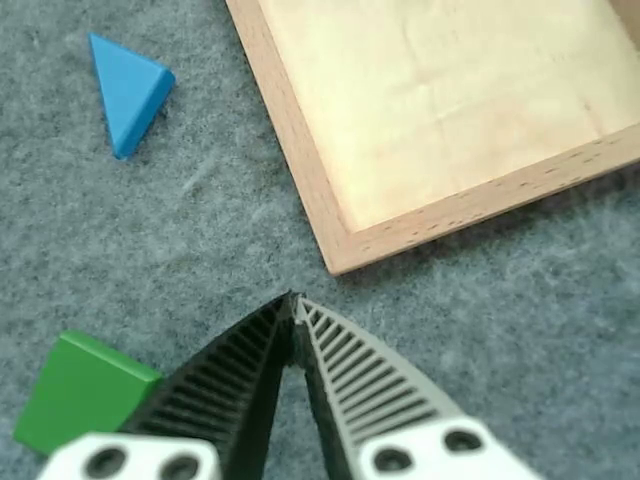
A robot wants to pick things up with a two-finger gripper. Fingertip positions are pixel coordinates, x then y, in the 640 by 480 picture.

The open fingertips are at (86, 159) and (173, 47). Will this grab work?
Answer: Yes

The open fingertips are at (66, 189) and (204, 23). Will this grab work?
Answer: Yes

